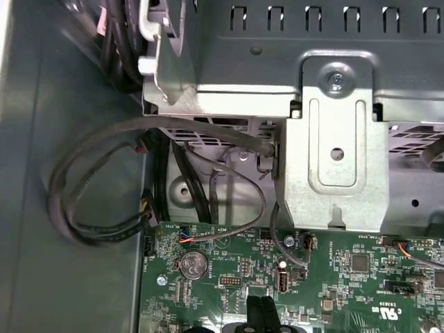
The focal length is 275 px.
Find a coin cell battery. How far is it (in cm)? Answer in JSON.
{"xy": [191, 261], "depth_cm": 20.1}
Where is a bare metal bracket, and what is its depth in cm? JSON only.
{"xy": [336, 160], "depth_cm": 12.8}
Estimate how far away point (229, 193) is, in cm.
22.3
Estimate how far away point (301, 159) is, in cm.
12.9
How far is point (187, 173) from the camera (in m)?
0.222
